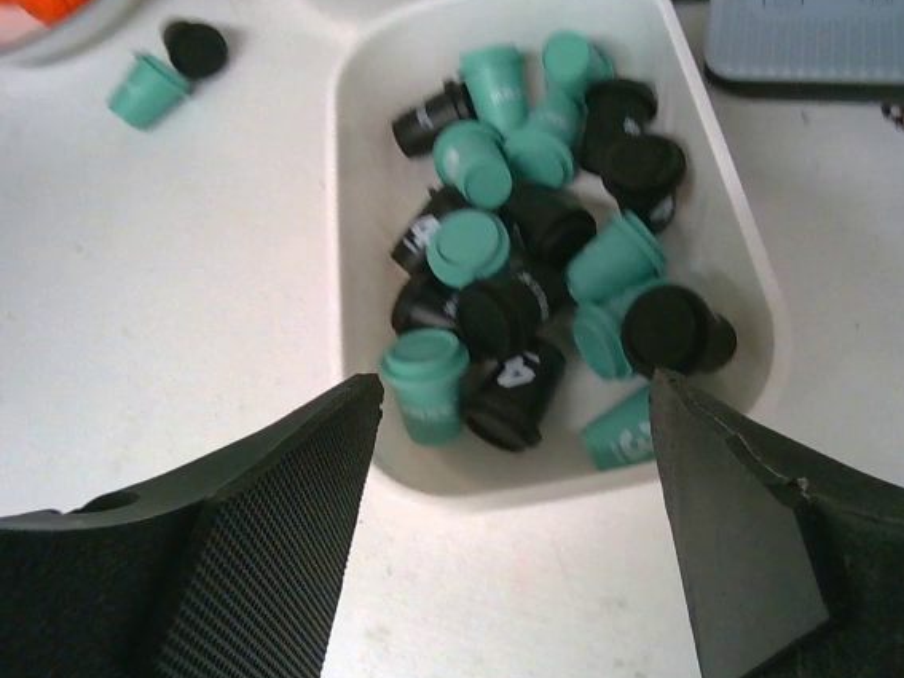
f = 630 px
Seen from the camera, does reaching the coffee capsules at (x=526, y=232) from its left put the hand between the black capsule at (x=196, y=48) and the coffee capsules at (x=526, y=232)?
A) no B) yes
B
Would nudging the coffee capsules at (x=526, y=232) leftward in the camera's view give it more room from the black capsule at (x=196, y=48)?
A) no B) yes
A
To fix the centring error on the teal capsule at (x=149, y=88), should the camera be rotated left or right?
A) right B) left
B
